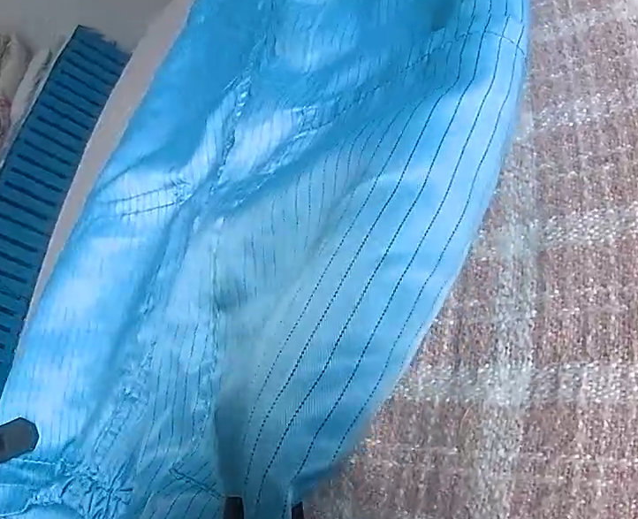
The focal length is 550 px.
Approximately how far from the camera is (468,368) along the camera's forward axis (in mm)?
143

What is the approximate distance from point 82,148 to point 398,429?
2.041 metres

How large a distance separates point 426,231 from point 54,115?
207.5cm

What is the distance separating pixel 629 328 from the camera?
4.59 inches

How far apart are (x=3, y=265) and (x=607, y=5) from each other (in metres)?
1.814

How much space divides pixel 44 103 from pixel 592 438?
2149 mm

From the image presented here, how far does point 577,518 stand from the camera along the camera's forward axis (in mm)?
103

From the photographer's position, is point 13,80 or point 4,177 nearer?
point 4,177

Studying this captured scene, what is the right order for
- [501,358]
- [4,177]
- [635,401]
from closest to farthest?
[635,401] < [501,358] < [4,177]

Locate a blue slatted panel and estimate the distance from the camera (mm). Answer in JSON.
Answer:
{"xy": [18, 251], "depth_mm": 1630}

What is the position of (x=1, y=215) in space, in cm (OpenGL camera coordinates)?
(-105.5, 19.2, -162.1)

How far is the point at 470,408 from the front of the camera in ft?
0.448

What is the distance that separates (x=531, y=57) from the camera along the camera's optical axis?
17.8 cm

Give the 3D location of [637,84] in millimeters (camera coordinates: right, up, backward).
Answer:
(97, 58, -140)

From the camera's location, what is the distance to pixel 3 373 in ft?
4.829

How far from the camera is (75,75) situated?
1955 mm

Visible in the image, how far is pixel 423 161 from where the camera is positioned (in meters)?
0.144

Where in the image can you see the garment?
(308, 154)

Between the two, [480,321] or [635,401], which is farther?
[480,321]
